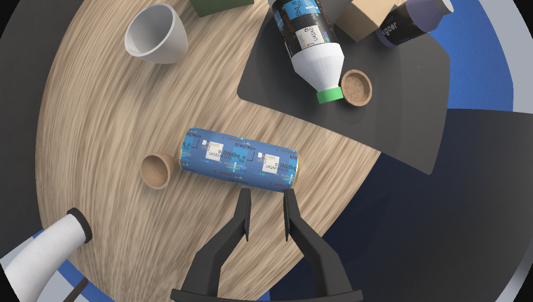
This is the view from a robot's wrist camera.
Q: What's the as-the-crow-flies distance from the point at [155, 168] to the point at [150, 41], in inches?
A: 7 inches.
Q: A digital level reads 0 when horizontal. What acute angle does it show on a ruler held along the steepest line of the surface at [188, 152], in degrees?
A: 4 degrees.
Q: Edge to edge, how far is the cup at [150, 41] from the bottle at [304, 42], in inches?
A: 4 inches.
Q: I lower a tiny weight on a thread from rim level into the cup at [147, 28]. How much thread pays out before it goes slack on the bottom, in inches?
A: 3 inches.
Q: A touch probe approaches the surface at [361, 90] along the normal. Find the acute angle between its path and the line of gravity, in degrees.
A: 3 degrees.
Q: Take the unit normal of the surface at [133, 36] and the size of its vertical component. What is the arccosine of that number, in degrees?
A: 87 degrees.
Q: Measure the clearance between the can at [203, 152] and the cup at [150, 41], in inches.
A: 3 inches.
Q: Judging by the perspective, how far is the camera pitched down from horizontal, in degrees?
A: 80 degrees.
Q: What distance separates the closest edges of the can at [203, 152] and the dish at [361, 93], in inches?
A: 4 inches.
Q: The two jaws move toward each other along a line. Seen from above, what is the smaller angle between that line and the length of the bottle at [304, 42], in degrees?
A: 72 degrees.
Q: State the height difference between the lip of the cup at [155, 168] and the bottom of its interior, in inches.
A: 1 inch.
